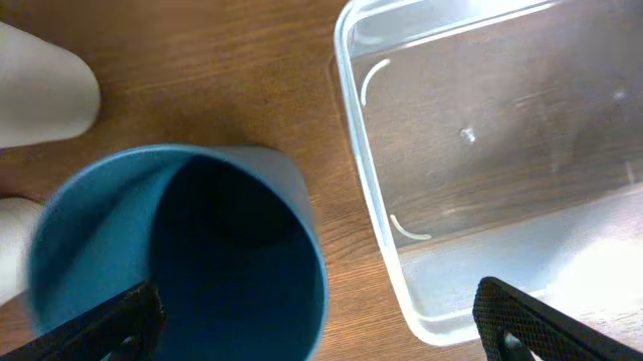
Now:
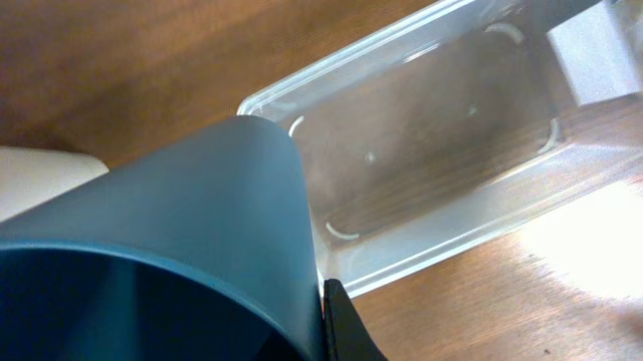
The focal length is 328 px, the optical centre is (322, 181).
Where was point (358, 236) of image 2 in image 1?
[429, 237]
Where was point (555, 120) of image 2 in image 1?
out of view
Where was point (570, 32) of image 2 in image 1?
out of view
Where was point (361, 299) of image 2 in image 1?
hidden
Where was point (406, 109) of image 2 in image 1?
[536, 75]
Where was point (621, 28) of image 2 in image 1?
out of view
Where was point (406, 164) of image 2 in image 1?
[517, 150]
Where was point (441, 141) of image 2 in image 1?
[569, 128]
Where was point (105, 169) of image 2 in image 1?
[83, 77]
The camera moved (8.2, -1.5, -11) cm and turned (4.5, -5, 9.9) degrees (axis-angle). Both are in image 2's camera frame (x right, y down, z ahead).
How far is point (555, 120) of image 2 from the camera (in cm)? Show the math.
In image 1: out of view, so can't triangulate
Estimated depth ≈ 34.6 cm
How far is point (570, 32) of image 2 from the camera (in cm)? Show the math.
In image 1: out of view, so can't triangulate
Estimated depth ≈ 29.2 cm
